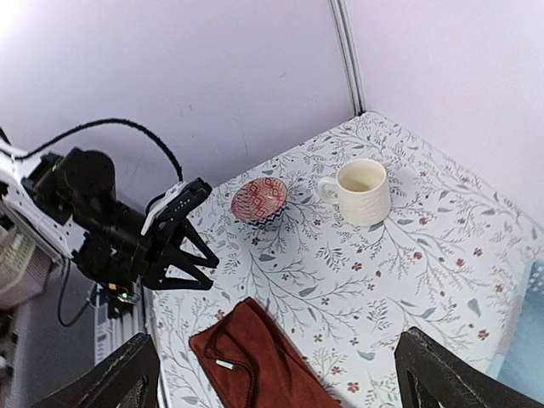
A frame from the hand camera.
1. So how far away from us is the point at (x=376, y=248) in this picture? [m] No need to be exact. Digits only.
0.47
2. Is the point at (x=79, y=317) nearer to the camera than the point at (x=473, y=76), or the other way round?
point at (x=473, y=76)
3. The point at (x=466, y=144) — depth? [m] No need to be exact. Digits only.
0.49
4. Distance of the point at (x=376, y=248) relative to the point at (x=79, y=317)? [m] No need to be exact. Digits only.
0.69
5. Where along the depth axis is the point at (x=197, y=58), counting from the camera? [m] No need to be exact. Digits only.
0.59
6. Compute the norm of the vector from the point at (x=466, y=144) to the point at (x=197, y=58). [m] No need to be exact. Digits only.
0.61
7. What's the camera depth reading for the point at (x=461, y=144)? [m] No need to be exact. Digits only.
0.50
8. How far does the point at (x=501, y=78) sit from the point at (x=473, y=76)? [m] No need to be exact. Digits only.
0.06
